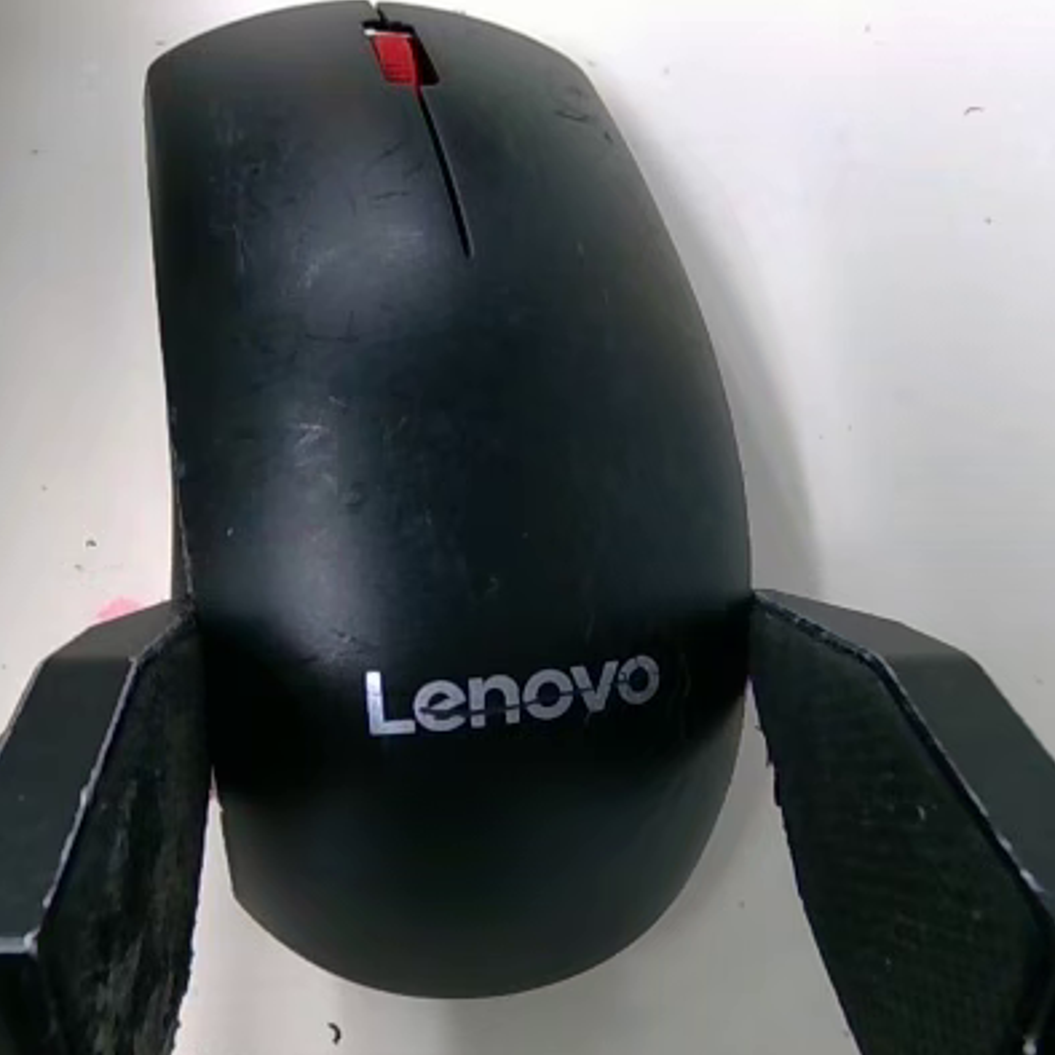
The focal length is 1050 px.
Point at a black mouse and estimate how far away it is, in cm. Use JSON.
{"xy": [467, 534], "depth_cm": 9.6}
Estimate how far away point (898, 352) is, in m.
0.15
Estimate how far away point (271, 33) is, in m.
0.12
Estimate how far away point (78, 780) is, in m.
0.07
